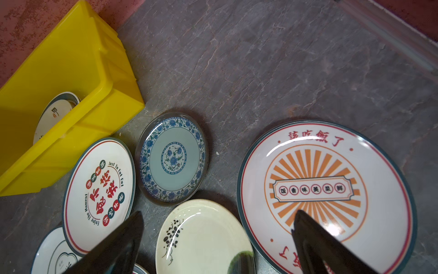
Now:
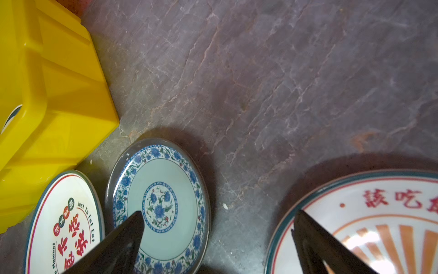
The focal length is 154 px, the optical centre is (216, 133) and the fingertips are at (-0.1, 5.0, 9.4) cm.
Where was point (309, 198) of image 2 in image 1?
[261, 138]
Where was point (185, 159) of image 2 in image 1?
[193, 125]
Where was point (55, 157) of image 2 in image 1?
[99, 126]
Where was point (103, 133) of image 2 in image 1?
[133, 112]
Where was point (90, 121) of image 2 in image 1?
[129, 101]
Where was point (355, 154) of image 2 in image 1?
[288, 118]
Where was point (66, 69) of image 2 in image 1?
[117, 66]
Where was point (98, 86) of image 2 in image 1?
[132, 80]
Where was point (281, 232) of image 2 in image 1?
[247, 158]
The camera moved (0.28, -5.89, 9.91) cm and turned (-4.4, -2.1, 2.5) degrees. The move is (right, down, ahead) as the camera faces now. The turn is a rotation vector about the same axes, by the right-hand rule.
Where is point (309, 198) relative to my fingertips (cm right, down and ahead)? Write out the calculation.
Same point in image 1: (261, 138)
Lens distortion: small
Without the rotation = (261, 138) rotated by (4.4, 2.1, -2.5) degrees = (267, 124)
Parallax in y = 124 - 198 = -74 px
Pixels from centre = 124 - 133 = -9 px
Depth = (focal length * move down - pixels from centre * move ahead) / parallax = (154 * (-5.89) - (-9) * 9.91) / (-74) = (-907.06 - (-89.19)) / (-74) = -817.87 / (-74) = 11.1 cm
Right of the camera: about 6.8 cm
Down from the camera: about 4.4 cm
From the fingertips = (right, down, depth) - fingertips = (6.8, 4.4, 11.1) - (-0.1, 5.0, 9.4) = (6.9, -0.6, 1.7) cm
Between the fingers? no
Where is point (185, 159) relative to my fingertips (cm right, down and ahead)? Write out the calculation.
Same point in image 1: (193, 125)
Lens distortion: small
Without the rotation = (193, 125) rotated by (4.4, 2.1, -2.5) degrees = (198, 114)
Parallax in y = 114 - 159 = -45 px
Pixels from centre = 114 - 133 = -19 px
Depth = (focal length * move down - pixels from centre * move ahead) / parallax = (154 * (-5.89) - (-19) * 9.91) / (-45) = (-907.06 - (-188.29)) / (-45) = -718.77 / (-45) = 16.0 cm
Right of the camera = (x - centre x) * depth / focal length = (185 - 216) * 16.0 / 154 = -3.2 cm
Down from the camera = (y - centre y) * depth / focal length = (159 - 133) * 16.0 / 154 = 2.7 cm
From the fingertips = (right, down, depth) - fingertips = (-3.2, 2.7, 16.0) - (-0.1, 5.0, 9.4) = (-3.1, -2.3, 6.6) cm
Between the fingers? no
